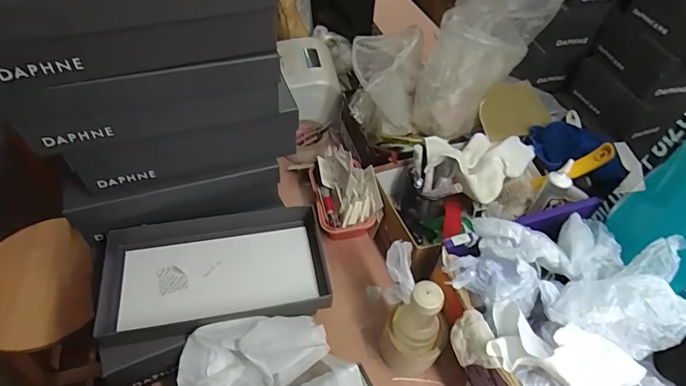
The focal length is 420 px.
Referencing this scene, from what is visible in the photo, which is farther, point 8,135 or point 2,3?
point 8,135

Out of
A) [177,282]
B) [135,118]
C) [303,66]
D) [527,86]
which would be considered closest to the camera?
[135,118]

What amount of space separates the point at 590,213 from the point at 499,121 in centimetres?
27.2

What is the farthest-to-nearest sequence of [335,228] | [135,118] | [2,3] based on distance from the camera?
1. [335,228]
2. [135,118]
3. [2,3]

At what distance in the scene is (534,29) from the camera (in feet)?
2.546

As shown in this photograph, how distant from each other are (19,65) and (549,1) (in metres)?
0.758

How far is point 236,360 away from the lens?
0.580 metres

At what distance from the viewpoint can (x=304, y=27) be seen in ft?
3.595

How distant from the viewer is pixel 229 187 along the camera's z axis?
2.139 feet

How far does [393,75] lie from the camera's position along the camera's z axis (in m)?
0.785

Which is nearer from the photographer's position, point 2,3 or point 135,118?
point 2,3

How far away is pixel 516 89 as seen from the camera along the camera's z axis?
34.05 inches

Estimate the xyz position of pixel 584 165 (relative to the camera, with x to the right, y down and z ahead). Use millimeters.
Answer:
(419, -47, 735)

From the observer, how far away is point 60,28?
1.272ft

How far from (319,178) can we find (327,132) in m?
0.169

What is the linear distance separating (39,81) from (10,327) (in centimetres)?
51.1

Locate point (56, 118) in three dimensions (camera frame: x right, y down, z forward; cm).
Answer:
(-31.7, -8.3, 46.8)

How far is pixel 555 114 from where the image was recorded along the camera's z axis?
0.891 m

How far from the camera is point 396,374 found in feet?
2.114

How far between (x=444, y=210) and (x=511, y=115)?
276 millimetres

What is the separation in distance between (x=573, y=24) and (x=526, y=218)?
0.468m

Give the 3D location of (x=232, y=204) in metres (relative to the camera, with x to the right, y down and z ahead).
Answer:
(-0.177, 0.019, 0.677)

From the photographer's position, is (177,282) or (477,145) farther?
(477,145)
